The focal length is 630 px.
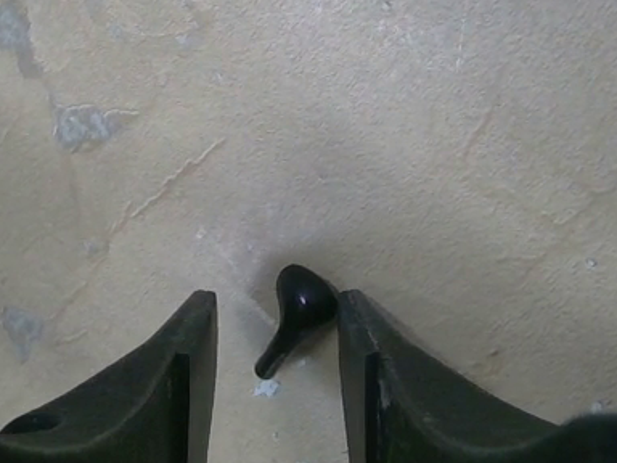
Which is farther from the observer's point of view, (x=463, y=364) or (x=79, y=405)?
(x=463, y=364)

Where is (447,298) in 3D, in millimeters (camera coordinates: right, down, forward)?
(32, 15, 145)

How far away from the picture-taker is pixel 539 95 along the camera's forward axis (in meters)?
0.131

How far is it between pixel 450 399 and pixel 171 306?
0.105 metres

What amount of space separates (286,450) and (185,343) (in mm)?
74

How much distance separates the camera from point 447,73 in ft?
0.449

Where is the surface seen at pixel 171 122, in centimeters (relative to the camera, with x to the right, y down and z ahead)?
(-3.6, -2.8, 16.3)

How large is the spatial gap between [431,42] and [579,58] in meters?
0.030

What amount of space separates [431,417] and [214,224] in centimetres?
9.9

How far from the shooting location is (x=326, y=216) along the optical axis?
0.152 metres

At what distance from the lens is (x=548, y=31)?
0.422 feet

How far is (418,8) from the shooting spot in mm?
137

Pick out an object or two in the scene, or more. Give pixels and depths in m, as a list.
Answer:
- earbud (302,296): 0.150 m

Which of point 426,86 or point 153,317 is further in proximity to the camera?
point 153,317

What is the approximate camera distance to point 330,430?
161 millimetres

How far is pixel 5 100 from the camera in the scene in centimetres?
18.1

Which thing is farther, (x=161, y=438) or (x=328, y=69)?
(x=328, y=69)

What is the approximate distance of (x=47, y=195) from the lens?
181 millimetres
